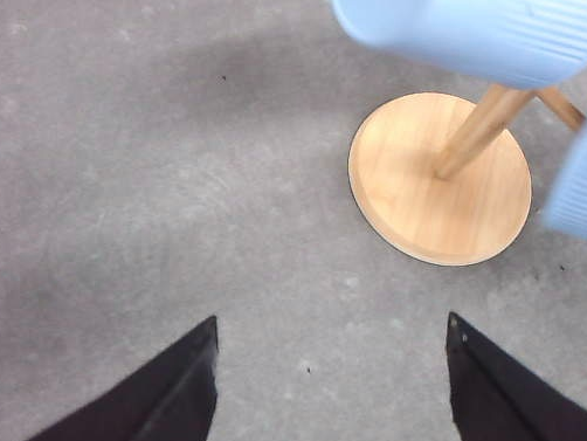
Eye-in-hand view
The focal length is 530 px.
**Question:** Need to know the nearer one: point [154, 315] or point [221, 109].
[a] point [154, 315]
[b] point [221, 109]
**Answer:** [a]

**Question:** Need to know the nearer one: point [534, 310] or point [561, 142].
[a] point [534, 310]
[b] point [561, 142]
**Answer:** [a]

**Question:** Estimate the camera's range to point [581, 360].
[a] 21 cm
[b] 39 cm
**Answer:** [b]

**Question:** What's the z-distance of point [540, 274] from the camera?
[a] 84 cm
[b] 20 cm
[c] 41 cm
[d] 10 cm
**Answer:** [c]

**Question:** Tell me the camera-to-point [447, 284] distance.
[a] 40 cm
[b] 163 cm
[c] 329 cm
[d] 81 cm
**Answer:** [a]

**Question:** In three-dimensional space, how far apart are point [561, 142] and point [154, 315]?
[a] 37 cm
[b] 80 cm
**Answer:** [a]

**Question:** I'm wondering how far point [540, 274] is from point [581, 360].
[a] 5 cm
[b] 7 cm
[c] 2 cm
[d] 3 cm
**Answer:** [b]

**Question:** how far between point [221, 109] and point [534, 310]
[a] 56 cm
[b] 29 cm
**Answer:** [b]

